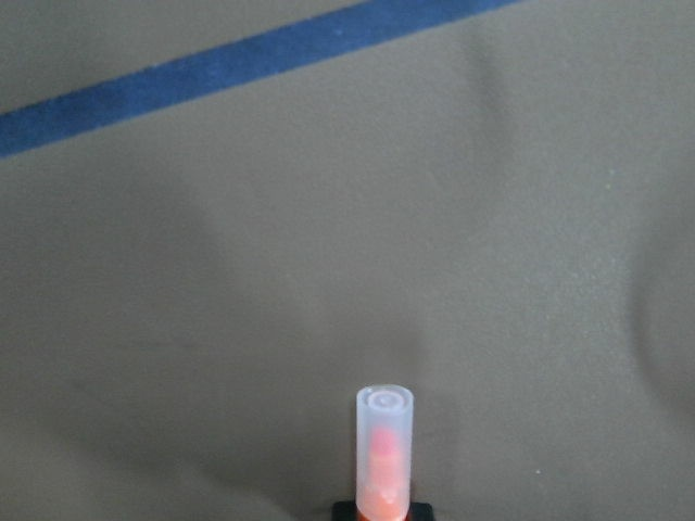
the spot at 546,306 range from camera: 0.144 meters
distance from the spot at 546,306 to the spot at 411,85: 0.072 meters
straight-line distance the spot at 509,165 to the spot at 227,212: 0.077 meters
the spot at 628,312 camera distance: 0.145 meters
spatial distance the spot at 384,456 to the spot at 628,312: 0.081 meters
